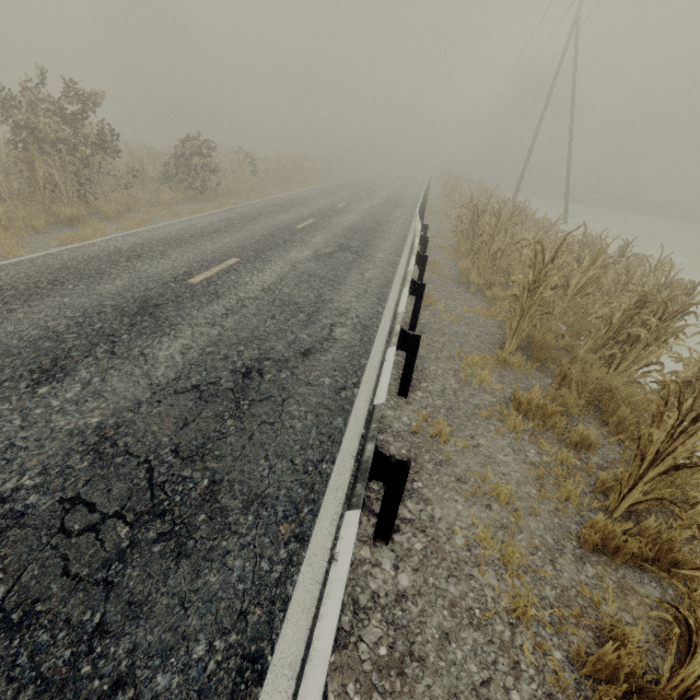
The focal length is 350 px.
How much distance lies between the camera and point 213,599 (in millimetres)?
2209

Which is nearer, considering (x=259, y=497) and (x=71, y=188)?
(x=259, y=497)

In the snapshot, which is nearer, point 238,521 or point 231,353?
point 238,521

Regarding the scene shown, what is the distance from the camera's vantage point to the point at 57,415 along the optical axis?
10.8 feet

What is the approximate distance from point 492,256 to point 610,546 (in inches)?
295

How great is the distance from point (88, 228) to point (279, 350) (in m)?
8.79

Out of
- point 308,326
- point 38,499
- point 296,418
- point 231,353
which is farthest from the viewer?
point 308,326

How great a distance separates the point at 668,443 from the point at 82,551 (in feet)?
14.7

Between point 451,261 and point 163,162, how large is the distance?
43.2 ft

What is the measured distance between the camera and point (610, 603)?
8.54ft

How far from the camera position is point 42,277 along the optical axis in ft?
19.8

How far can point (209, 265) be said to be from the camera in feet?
24.1

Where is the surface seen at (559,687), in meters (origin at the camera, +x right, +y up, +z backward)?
(1.30, -2.10, -2.18)

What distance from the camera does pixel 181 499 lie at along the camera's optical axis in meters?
2.74

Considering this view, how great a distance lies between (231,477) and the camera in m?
2.98

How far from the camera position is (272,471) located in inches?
122

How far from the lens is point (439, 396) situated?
470 centimetres

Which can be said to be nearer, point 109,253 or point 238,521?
point 238,521

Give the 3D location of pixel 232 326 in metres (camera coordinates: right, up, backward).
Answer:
(-1.74, 0.35, -5.19)

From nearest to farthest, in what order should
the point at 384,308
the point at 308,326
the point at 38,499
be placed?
the point at 38,499
the point at 308,326
the point at 384,308
